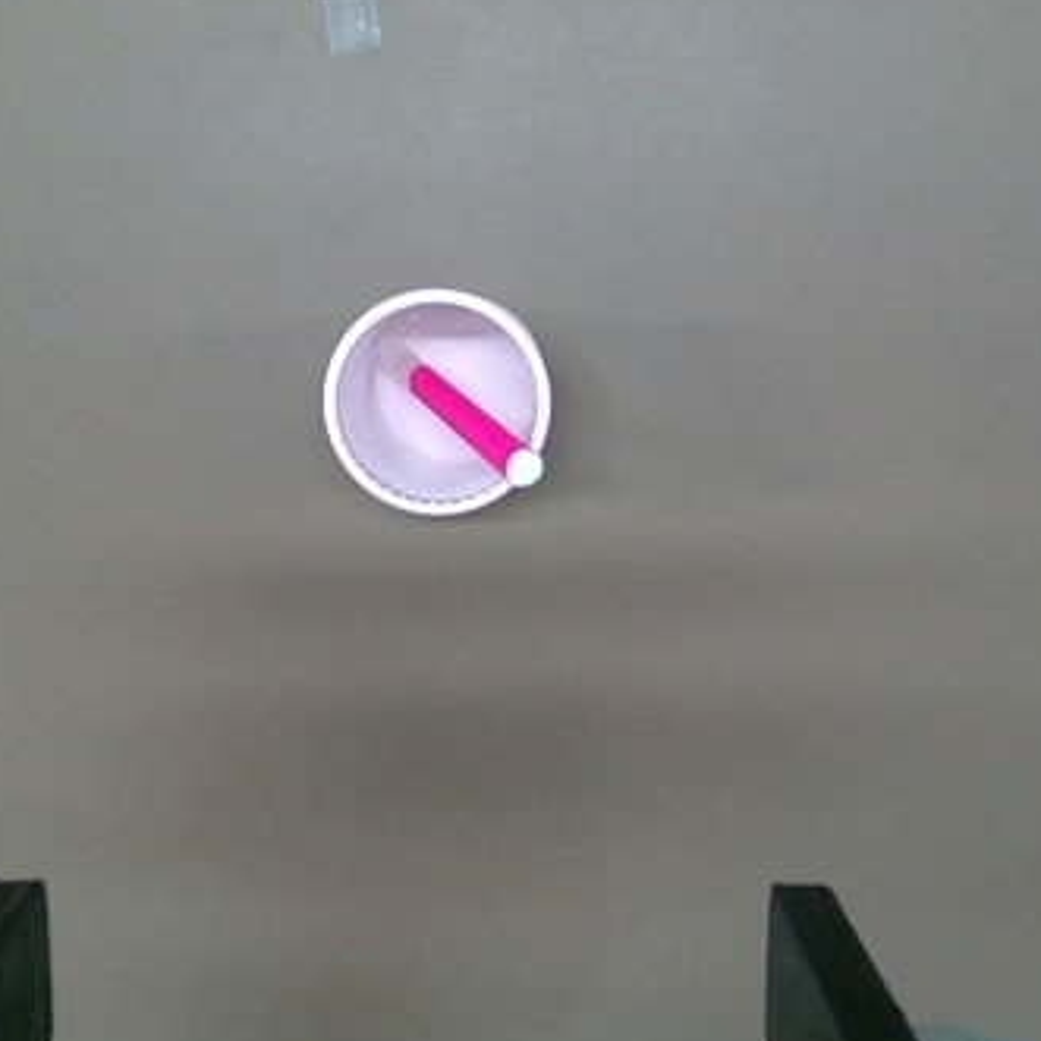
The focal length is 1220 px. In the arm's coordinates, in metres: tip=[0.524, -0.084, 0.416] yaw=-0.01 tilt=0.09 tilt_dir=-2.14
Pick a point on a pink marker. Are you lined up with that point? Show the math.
Pink marker: at (492, 441)
Going straight down, the gripper lands at: (510, 449)
Error right in the image ≈ -0.008 m
Error up in the image ≈ 0.003 m
Image right, in the arm's axes = (cos(yaw), sin(yaw)) = (cos(-0.01), sin(-0.01)) = (1.000, -0.010)
Image up, in the arm's axes = (-sin(yaw), cos(yaw)) = (0.010, 1.000)
Move = error right × image right + error up × image up = -0.008 × (1.000, -0.010) + 0.003 × (0.010, 1.000) = (-0.008, 0.003) m
Goal = tip + move = (0.524, -0.084) + (-0.008, 0.003) = (0.516, -0.081) m
Length of the move = √((-0.008)² + 0.003²) = 0.009 m
Lined up (within 0.02 m)? 0.009 < 0.02, so yes
